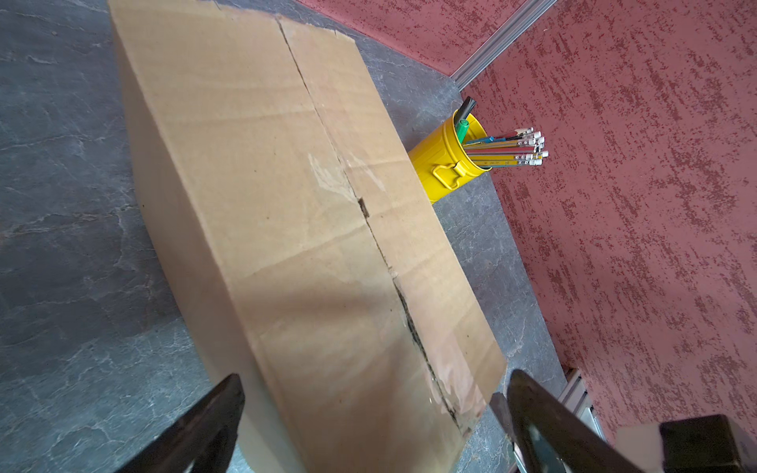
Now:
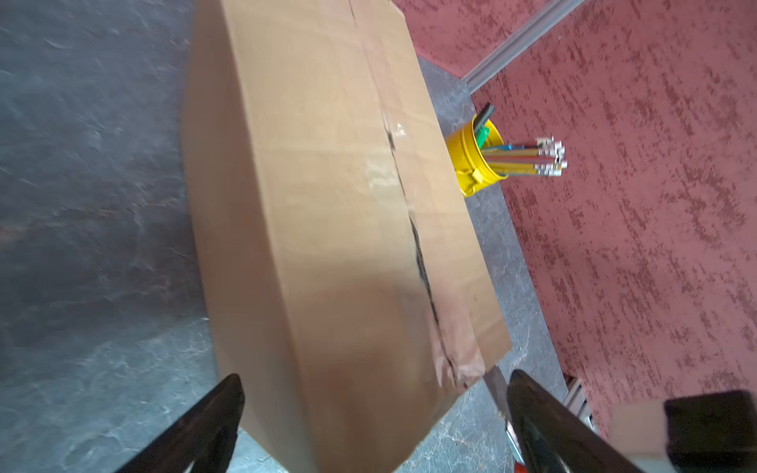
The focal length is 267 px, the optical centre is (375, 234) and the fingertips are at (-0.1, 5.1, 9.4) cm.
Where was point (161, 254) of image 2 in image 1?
[145, 255]
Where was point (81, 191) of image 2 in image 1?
[65, 198]
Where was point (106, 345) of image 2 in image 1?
[91, 342]
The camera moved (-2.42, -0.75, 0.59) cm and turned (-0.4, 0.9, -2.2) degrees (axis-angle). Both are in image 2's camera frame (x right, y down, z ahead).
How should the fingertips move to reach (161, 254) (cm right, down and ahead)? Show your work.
Same point in image 1: (145, 255)
Lens distortion: small
Without the rotation = (145, 255) rotated by (0.4, -0.9, 2.2) degrees = (137, 244)
Shift in x = 137 - 161 = -24 px
Pixels from centre = 137 - 375 = -238 px
Depth = (focal length * move right - pixels from centre * move ahead) / shift = (267 * (-2.42) - (-238) * 0.59) / (-24) = (-646.14 - (-140.42)) / (-24) = -505.72 / (-24) = 21.1 cm
Right of the camera = (x - centre x) * depth / focal length = (161 - 375) * 21.1 / 267 = -16.9 cm
Down from the camera = (y - centre y) * depth / focal length = (254 - 234) * 21.1 / 267 = 1.6 cm
From the fingertips = (right, down, depth) - fingertips = (-16.9, 1.6, 21.1) - (-0.1, 5.1, 9.4) = (-16.8, -3.5, 11.7) cm
Between the fingers? no
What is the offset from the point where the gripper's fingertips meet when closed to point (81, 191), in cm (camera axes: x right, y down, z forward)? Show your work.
Same point in image 1: (65, 198)
Lens distortion: small
Without the rotation = (65, 198) rotated by (0.4, -0.9, 2.2) degrees = (56, 183)
Shift in x = 56 - 81 = -25 px
Pixels from centre = 56 - 375 = -319 px
Depth = (focal length * move right - pixels from centre * move ahead) / shift = (267 * (-2.42) - (-319) * 0.59) / (-25) = (-646.14 - (-188.21)) / (-25) = -457.93 / (-25) = 18.3 cm
Right of the camera ~ -20.2 cm
Down from the camera ~ -2.8 cm
From the fingertips = (right, down, depth) - fingertips = (-20.2, -2.8, 18.3) - (-0.1, 5.1, 9.4) = (-20.1, -7.9, 8.9) cm
Between the fingers? no
